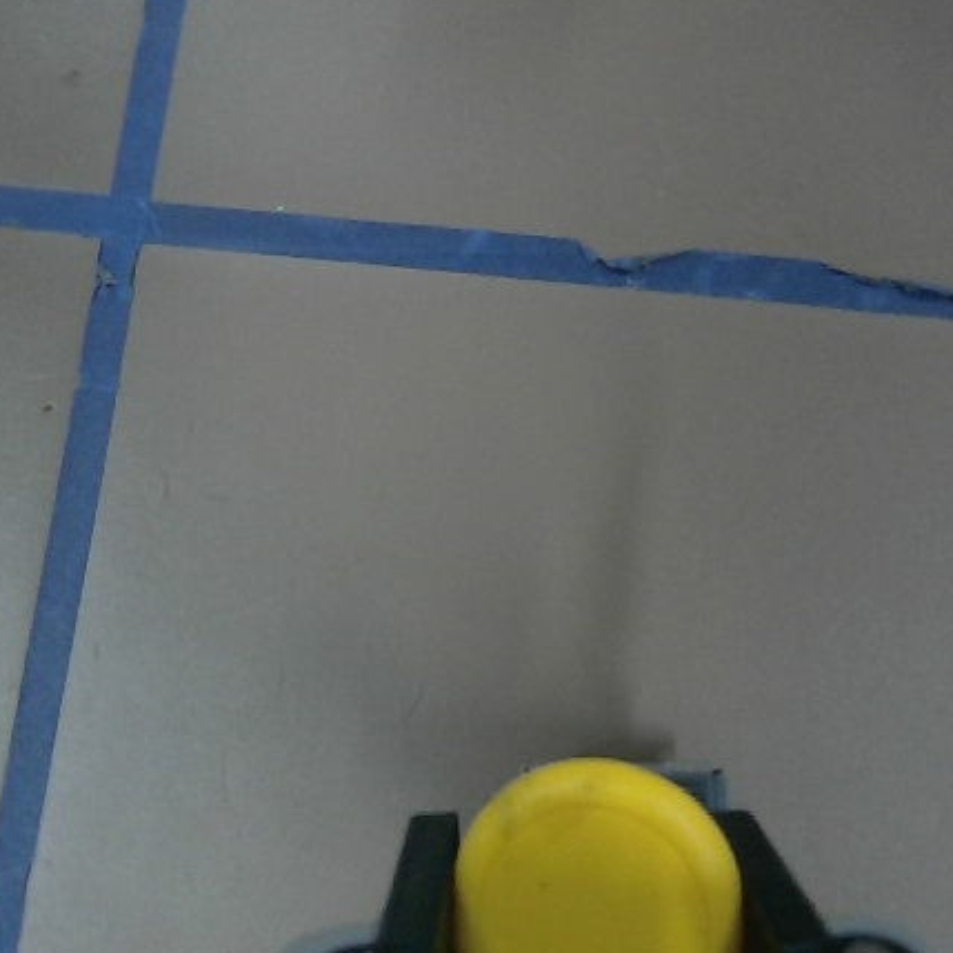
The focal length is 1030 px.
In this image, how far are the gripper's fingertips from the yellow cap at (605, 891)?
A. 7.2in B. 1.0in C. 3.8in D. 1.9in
B. 1.0in
